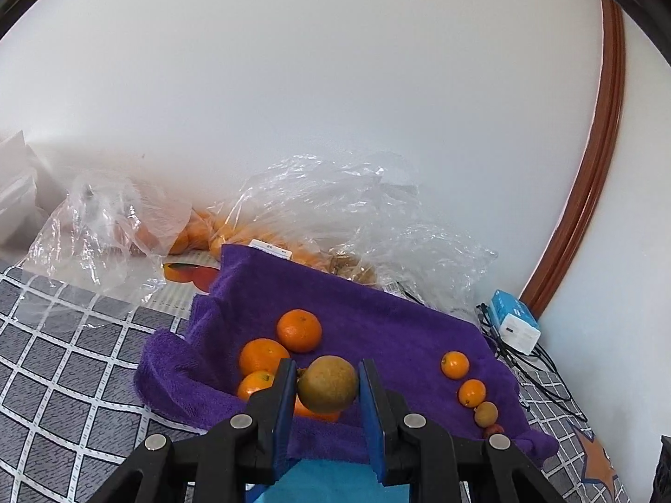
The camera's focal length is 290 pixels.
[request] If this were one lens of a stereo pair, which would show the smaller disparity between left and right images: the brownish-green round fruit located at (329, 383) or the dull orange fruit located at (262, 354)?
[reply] The dull orange fruit
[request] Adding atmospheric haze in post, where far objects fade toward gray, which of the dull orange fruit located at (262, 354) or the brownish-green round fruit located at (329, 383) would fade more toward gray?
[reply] The dull orange fruit
